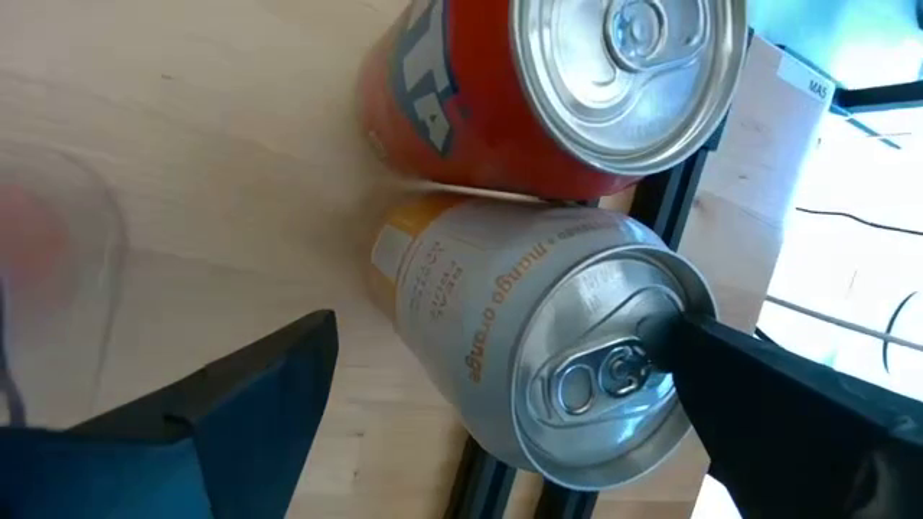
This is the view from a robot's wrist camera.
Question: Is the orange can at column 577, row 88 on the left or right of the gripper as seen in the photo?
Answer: Right, judging by the image.

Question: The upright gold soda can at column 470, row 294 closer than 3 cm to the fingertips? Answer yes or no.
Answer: yes

